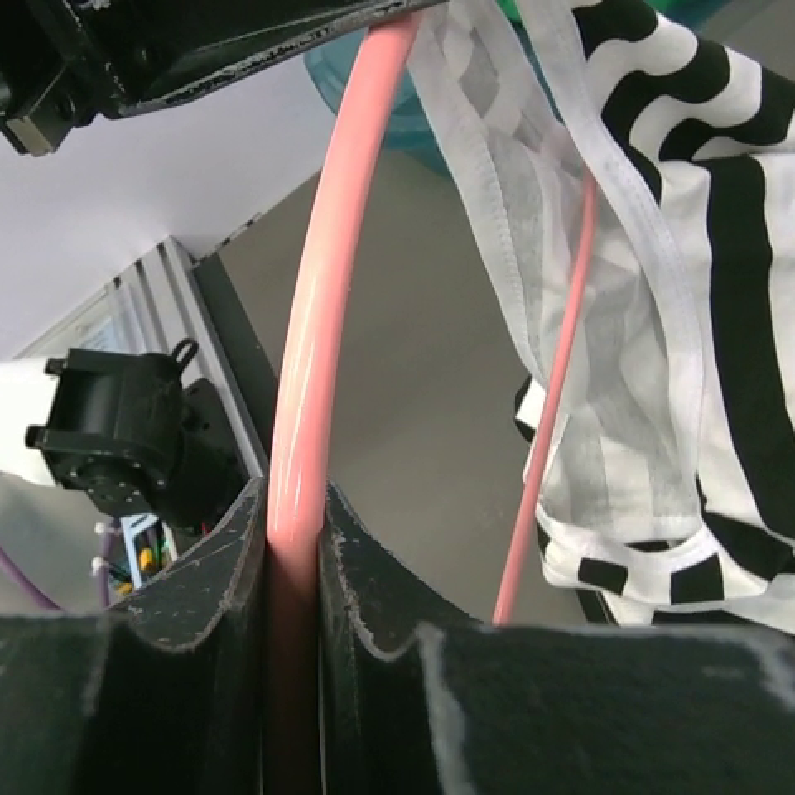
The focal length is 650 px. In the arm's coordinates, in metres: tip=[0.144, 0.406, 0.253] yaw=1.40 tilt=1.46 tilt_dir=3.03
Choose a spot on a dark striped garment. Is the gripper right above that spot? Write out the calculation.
Dark striped garment: at (693, 497)
Where the gripper would land: (529, 669)
Error right in the picture ~ 0.090 m
Error up in the picture ~ 0.047 m
Picture right, in the arm's axes = (cos(yaw), sin(yaw)) = (cos(1.40), sin(1.40)) = (0.170, 0.985)
Picture up, in the arm's axes = (-sin(yaw), cos(yaw)) = (-0.985, 0.170)
Move = error right * picture right + error up * picture up = 0.090 * (0.170, 0.985) + 0.047 * (-0.985, 0.170) = (-0.031, 0.097) m
New position = tip + move = (0.144, 0.406) + (-0.031, 0.097) = (0.113, 0.503) m
Distance to move = sqrt((-0.031)**2 + 0.097**2) = 0.102 m
Lined up (within 0.02 m)? 0.102 >= 0.02, so no
